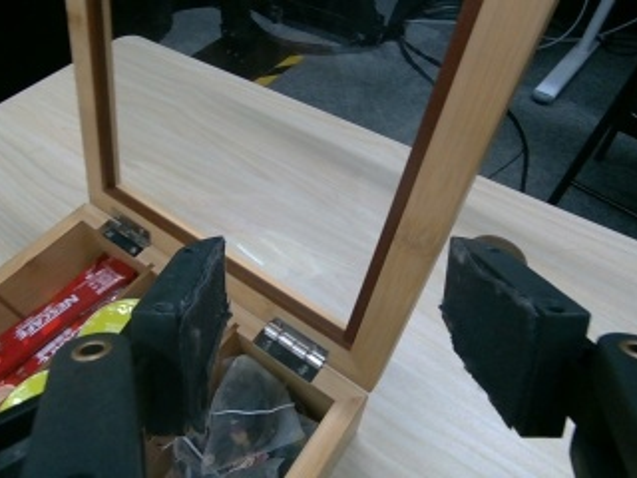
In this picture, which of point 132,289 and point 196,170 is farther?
point 132,289

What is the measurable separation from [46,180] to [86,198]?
0.053 metres

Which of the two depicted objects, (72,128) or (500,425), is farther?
(72,128)

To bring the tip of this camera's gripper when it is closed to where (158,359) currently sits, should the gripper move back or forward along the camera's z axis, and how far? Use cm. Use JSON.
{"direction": "back", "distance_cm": 4.3}

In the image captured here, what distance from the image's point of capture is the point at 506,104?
138 mm

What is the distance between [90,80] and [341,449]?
249 millimetres

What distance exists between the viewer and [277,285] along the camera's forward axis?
23.5 cm

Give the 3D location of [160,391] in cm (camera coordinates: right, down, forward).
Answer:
(-2.6, 2.5, 7.1)

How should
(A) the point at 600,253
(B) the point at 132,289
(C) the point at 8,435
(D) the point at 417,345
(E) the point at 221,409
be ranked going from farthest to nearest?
(A) the point at 600,253
(D) the point at 417,345
(B) the point at 132,289
(E) the point at 221,409
(C) the point at 8,435

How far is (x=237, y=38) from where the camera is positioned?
19.0 cm

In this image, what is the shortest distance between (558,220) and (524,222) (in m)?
0.030

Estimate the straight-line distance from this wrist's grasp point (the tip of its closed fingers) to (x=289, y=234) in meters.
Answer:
0.108

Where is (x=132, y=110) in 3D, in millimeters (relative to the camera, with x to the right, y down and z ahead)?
(-106, -73, 241)

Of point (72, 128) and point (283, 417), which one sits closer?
point (283, 417)

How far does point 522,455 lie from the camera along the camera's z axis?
27.0 cm

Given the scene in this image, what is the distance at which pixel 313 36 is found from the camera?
0.173m

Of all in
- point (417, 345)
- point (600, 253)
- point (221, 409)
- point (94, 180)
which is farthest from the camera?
point (600, 253)

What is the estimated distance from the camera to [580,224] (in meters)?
0.382

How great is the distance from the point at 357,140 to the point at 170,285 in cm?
12.3

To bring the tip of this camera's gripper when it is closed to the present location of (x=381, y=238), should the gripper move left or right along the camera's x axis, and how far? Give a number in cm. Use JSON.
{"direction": "right", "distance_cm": 2.2}

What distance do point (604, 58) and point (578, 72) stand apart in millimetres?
158

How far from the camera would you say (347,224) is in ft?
0.655

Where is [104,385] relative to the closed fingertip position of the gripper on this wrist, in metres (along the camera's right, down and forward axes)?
(-0.032, 0.013, -0.056)

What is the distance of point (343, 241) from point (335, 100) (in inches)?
2.51

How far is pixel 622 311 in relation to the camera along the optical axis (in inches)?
13.04

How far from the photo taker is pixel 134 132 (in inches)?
9.73

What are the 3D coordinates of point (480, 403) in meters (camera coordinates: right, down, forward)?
(0.107, 0.108, 0.289)
